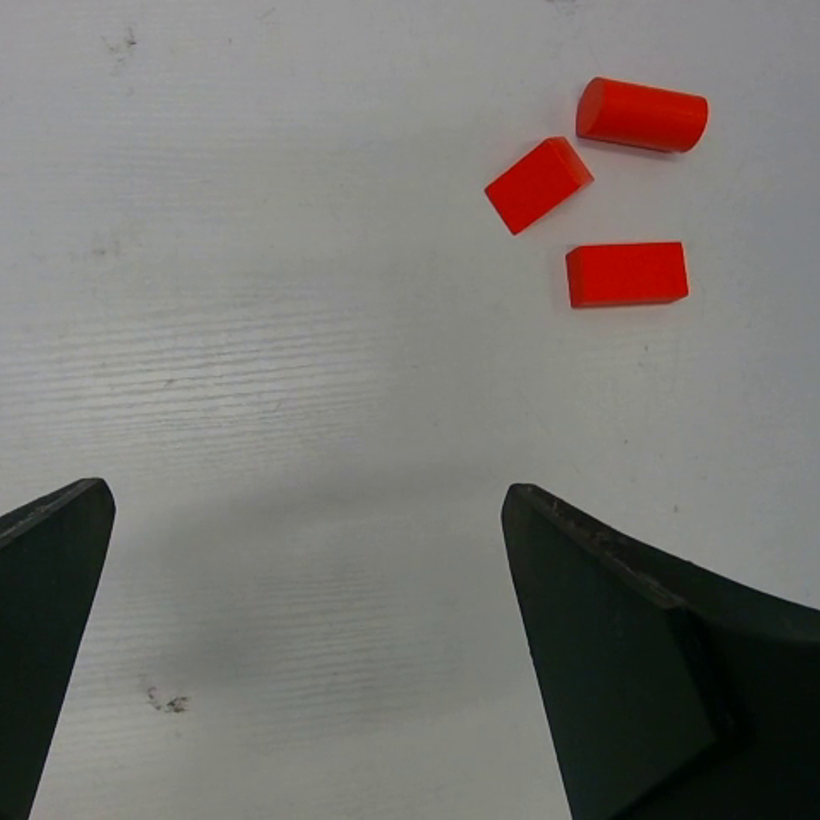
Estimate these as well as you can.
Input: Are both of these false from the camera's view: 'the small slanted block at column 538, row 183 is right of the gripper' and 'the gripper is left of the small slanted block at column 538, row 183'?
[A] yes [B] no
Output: B
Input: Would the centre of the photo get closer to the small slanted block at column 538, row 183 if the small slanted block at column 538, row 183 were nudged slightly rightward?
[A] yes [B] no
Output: B
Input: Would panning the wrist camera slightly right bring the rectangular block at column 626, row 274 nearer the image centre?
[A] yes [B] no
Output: A
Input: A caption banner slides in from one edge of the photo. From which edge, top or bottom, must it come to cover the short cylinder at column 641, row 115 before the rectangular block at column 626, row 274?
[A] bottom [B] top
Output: B
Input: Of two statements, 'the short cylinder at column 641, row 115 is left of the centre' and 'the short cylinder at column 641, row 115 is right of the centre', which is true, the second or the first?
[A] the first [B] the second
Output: B
